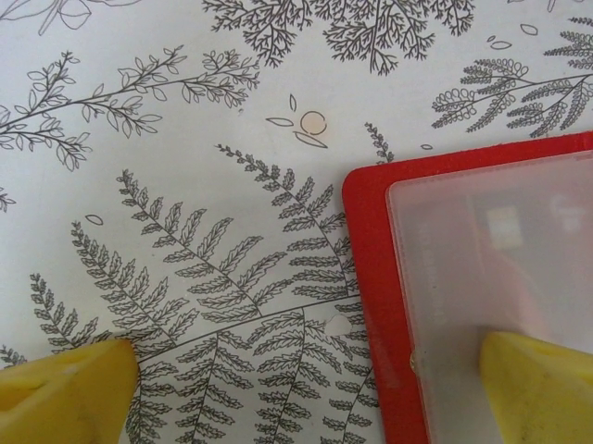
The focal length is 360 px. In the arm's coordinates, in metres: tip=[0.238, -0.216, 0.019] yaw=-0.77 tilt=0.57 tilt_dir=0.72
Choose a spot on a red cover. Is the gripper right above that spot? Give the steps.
Red cover: pixel (367, 277)
Spot straight below the gripper: (305, 349)
Offset right in the image ≈ 0.017 m
Offset up in the image ≈ 0.019 m
Image right, in the arm's axes = (cos(yaw), sin(yaw)) = (cos(-0.77), sin(-0.77)) = (0.718, -0.696)
Image up, in the arm's axes = (-sin(yaw), cos(yaw)) = (0.696, 0.718)
Move = offset right * image right + offset up * image up = 0.017 * (0.718, -0.696) + 0.019 * (0.696, 0.718) = (0.025, 0.002) m
Goal = tip + move = (0.238, -0.216) + (0.025, 0.002) = (0.263, -0.214) m
Length of the move = sqrt(0.025^2 + 0.002^2) = 0.025 m
Lined up (within 0.02 m)? 0.025 >= 0.02, so no
